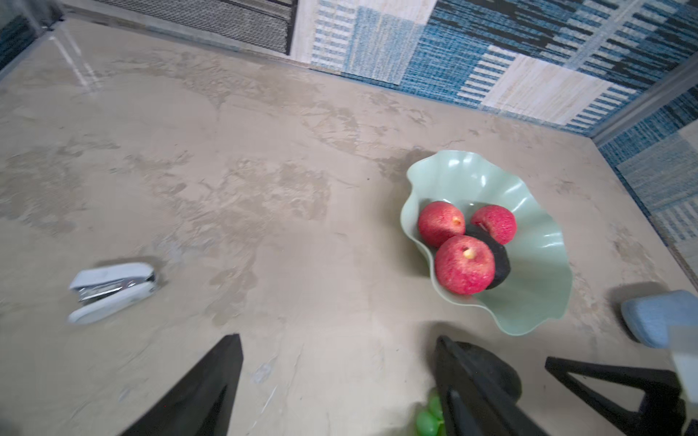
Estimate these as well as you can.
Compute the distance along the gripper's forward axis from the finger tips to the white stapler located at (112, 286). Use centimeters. 10.5 cm.
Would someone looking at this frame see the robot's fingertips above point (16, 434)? Yes.
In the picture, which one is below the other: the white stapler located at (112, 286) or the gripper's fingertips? The gripper's fingertips appear below the white stapler located at (112, 286) in the picture.
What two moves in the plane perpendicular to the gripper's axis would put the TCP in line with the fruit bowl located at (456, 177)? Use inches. Shift 7.4 in to the right and 1.4 in down.
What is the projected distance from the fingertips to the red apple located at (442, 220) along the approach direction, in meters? 0.204 m.
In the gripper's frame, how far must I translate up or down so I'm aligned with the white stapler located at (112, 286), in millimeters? The gripper should go 65 mm down.
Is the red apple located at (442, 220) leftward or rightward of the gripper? right
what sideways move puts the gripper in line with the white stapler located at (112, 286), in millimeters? It comes to 194 mm to the left.
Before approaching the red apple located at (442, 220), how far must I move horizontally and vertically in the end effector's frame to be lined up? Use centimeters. To center the red apple located at (442, 220) on the tool axis, the gripper moves 13.6 cm to the right and 5.9 cm down.
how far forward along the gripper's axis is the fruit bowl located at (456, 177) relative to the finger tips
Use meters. 0.289 m forward.
